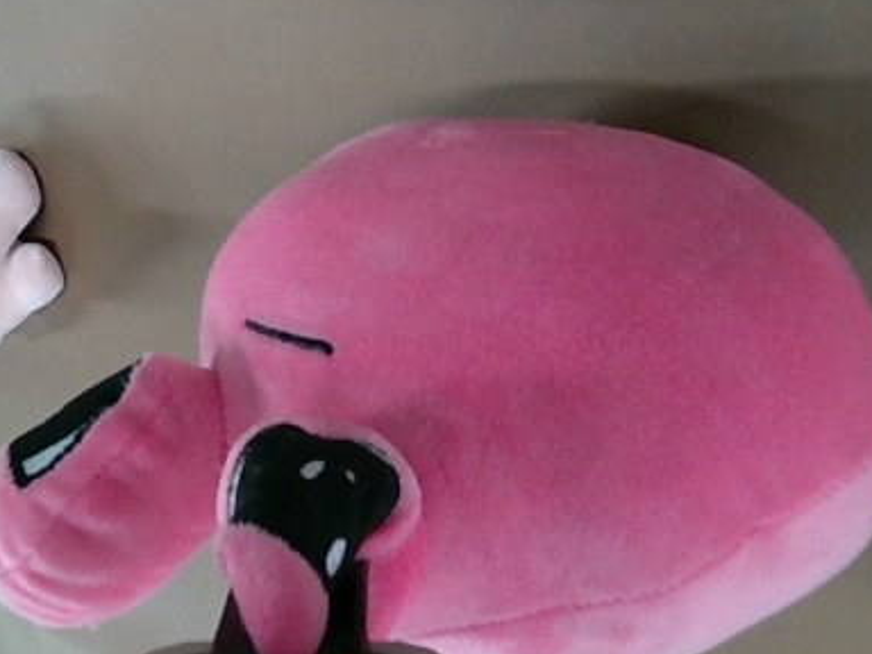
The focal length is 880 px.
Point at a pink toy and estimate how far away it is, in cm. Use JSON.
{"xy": [552, 371], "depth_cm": 18.4}
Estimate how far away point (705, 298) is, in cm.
19.1
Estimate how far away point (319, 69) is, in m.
0.363
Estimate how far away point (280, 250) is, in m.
0.202
